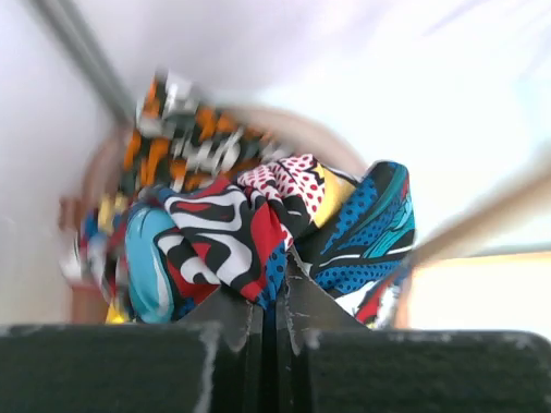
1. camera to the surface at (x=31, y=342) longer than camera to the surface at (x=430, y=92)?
no
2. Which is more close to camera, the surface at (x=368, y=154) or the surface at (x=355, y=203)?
the surface at (x=355, y=203)
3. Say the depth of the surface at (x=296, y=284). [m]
0.101 m
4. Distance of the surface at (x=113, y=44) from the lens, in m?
0.495 m
